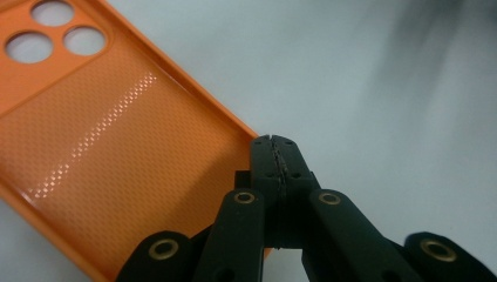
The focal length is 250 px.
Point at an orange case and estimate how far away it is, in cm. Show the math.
Pixel: (124, 145)
Edge pixels: (19, 212), (159, 51)
Apparent size = √((159 − 19)² + (212 − 51)²) = 213 px
Actual size ≈ 7.0 cm
Distance = focal length × actual size ÷ apparent size = 250 × 7.0 ÷ 213 = 8.2 cm
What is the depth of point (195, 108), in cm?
10.0
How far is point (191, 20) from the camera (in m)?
0.133
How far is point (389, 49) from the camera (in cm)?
16.6
